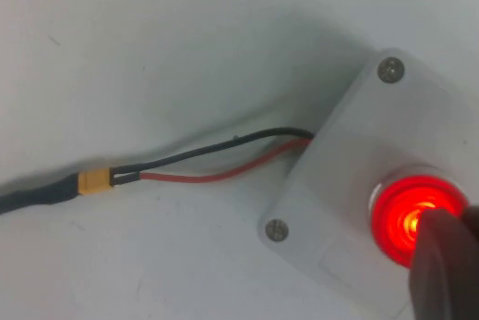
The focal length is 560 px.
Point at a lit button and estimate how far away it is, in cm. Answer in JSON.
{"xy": [410, 211], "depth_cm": 14.7}
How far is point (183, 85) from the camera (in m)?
0.241
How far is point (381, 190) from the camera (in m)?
0.152
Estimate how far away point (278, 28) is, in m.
0.230
